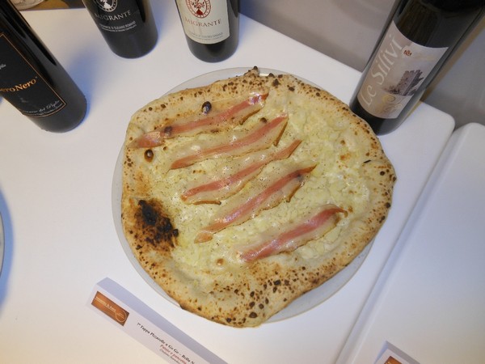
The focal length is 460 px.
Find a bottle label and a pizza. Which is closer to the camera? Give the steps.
Bottle label: pixel (396, 74), depth ≈ 44.1 cm
Pizza: pixel (250, 193), depth ≈ 51.9 cm
Compare the depths: 44.1 < 51.9
Closer to the camera: bottle label
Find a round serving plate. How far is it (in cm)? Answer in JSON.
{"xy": [293, 305], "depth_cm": 48.7}
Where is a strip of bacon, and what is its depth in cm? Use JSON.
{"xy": [205, 121], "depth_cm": 54.4}
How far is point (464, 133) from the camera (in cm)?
56.6
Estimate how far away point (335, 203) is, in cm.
51.0
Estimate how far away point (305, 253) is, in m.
0.50
